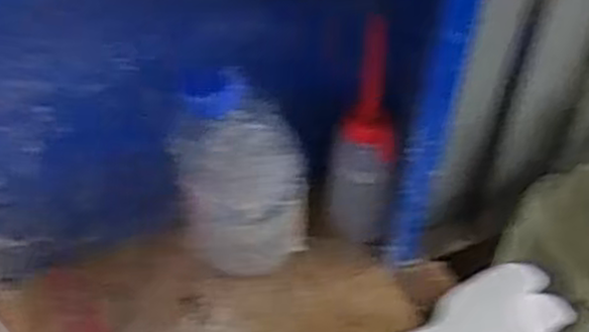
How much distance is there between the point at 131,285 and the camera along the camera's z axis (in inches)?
22.85

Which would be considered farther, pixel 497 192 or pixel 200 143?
pixel 497 192

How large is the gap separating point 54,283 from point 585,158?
57.6cm

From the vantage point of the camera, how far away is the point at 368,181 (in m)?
0.579

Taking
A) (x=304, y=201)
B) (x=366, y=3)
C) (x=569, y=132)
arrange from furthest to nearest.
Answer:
(x=569, y=132)
(x=304, y=201)
(x=366, y=3)

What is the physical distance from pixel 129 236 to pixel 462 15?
28.8 cm

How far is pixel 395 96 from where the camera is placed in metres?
0.553

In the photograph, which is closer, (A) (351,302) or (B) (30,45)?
(B) (30,45)

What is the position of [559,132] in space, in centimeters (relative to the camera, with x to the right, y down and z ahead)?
(28.5, -3.6, 86.5)

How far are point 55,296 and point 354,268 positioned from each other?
0.736 ft

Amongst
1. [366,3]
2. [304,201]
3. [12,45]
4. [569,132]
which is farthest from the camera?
[569,132]

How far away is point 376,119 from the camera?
0.562m

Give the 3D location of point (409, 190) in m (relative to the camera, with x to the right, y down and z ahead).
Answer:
(0.081, 0.017, 0.562)

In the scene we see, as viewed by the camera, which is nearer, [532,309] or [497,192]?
[532,309]

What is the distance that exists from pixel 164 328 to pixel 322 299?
0.117m

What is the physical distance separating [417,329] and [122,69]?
0.276m

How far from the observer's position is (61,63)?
1.632 ft

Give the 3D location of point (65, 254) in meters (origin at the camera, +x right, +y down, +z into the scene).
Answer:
(-0.169, 0.065, 0.579)

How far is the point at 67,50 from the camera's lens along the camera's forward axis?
49.5 cm

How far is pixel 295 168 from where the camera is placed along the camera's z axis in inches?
21.73

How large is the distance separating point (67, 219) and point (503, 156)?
0.469m

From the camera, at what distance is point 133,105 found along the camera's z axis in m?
0.536

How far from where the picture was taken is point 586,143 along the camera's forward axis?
0.897 m
